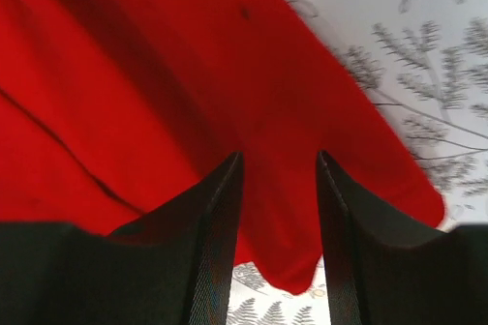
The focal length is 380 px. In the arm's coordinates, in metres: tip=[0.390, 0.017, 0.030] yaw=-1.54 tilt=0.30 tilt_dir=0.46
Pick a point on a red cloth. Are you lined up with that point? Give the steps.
Red cloth: at (138, 54)
Going straight down, the gripper lands at: (283, 137)
Gap right in the image ≈ -0.058 m
Gap up in the image ≈ 0.034 m
Image right, in the arm's axes = (cos(yaw), sin(yaw)) = (cos(-1.54), sin(-1.54)) = (0.031, -1.000)
Image up, in the arm's axes = (-sin(yaw), cos(yaw)) = (1.000, 0.031)
Move = gap right × image right + gap up × image up = -0.058 × (0.031, -1.000) + 0.034 × (1.000, 0.031) = (0.032, 0.059) m
New position = tip + move = (0.390, 0.017) + (0.032, 0.059) = (0.422, 0.076) m
Distance to move = √(0.032² + 0.059²) = 0.067 m
Lined up (within 0.02 m)? 0.067 ≥ 0.02, so no
